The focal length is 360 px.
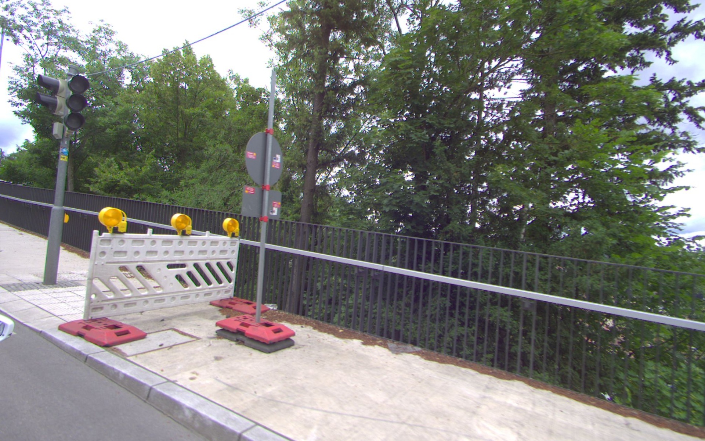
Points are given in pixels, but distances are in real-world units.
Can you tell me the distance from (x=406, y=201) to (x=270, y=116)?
3.36m

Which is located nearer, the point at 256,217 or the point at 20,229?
the point at 256,217

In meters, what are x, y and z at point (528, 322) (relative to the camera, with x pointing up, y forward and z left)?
(-1.55, 6.38, -3.06)

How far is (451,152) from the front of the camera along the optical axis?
6.87 metres

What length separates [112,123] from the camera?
1696 centimetres

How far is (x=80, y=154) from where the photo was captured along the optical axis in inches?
790

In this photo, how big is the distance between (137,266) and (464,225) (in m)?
5.25

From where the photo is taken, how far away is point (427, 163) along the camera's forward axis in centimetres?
695

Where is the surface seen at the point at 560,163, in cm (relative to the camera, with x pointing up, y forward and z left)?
(167, 945, -537)

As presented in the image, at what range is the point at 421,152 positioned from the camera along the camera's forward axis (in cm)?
715

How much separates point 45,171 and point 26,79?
27.0ft

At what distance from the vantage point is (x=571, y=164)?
857cm

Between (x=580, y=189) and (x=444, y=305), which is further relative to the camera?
(x=580, y=189)

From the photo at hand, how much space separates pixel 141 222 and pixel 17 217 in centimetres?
776

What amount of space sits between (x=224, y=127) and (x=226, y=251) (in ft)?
37.6

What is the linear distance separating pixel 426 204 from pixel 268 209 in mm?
3093

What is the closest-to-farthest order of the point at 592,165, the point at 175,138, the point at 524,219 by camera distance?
1. the point at 524,219
2. the point at 592,165
3. the point at 175,138

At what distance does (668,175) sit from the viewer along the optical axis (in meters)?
9.16

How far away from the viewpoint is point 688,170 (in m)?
8.77

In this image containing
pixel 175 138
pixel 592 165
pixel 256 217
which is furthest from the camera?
pixel 175 138

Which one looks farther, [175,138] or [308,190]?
[175,138]

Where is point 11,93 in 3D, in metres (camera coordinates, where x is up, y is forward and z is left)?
(6.03, 16.58, 15.69)

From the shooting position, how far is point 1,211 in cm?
1300
